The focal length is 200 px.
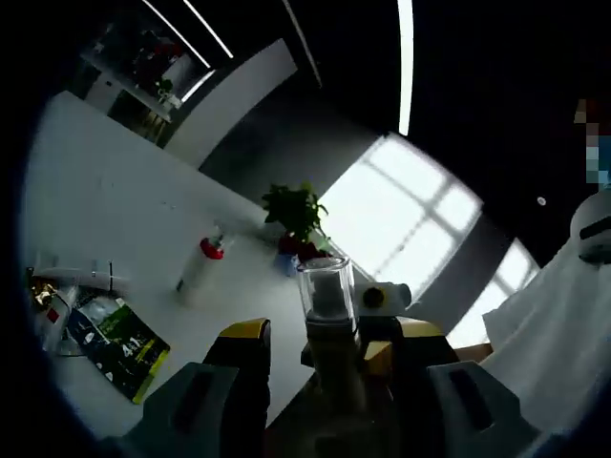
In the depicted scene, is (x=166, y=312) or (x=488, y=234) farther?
(x=488, y=234)

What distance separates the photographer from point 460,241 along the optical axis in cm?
200.9

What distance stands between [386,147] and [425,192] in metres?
0.789

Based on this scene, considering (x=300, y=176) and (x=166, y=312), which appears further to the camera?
(x=300, y=176)

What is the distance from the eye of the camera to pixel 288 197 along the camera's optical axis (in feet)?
3.376

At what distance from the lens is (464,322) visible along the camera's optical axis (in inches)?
70.59

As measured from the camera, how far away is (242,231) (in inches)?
33.63

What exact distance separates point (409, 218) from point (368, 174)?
2.482ft

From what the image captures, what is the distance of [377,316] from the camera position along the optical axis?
21.6 cm

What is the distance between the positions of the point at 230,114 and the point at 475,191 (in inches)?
133.13

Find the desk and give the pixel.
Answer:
(134,211)

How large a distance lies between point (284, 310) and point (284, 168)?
2.381m

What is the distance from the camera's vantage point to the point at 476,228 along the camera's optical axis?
194.5 centimetres

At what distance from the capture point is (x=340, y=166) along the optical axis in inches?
97.06

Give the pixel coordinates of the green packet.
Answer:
[119,342]

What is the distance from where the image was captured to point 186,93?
3.204 metres

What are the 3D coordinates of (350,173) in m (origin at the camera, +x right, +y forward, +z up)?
(0.319, 2.473, 0.785)

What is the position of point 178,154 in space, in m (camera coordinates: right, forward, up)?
(-1.937, 1.963, 1.061)

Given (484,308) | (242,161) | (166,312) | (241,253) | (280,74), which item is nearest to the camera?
(166,312)
